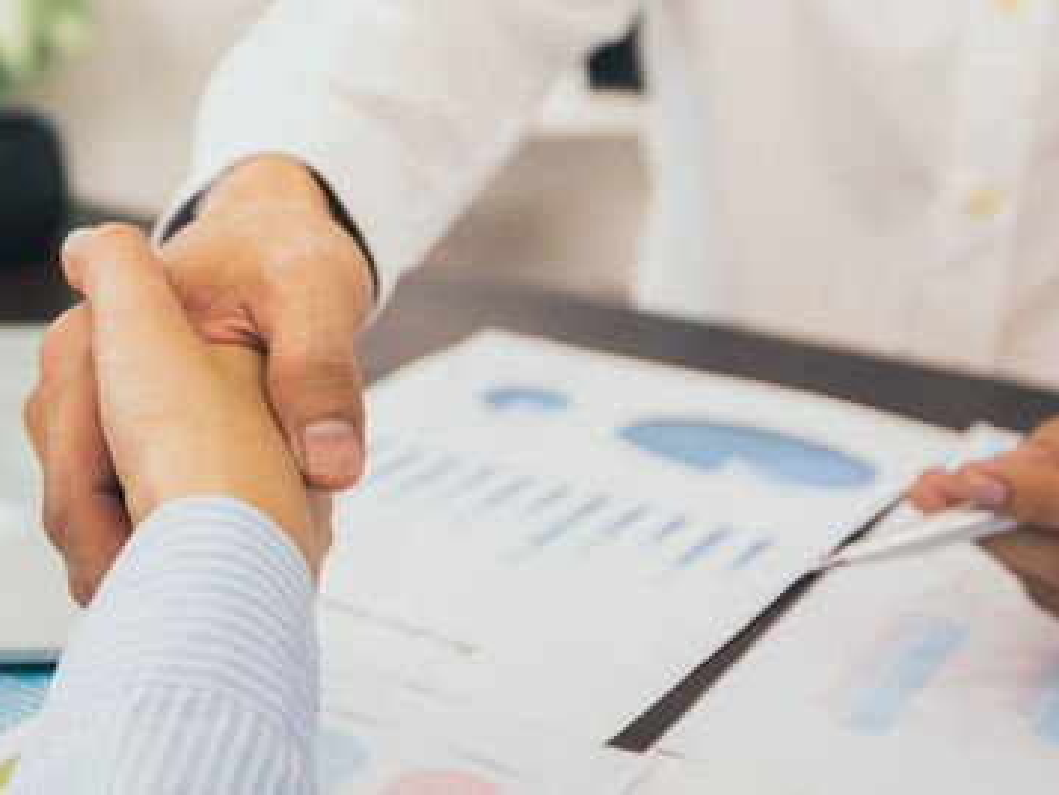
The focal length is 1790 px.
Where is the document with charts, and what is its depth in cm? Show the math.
Pixel: (588, 523)
Edges: (321, 588), (950, 440)
Size in the image = √((950 - 321)² + (588 - 440)²) = 646 px
Physical size ≈ 21.4 cm
Distance from the camera = focal length · physical size / size in the image = 1790 · 21.4 / 646 = 59.3 cm
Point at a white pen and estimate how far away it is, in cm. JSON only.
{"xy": [995, 526], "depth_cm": 51.9}
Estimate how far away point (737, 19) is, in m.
0.922
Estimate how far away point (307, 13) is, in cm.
72.8
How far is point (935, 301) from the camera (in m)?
0.902
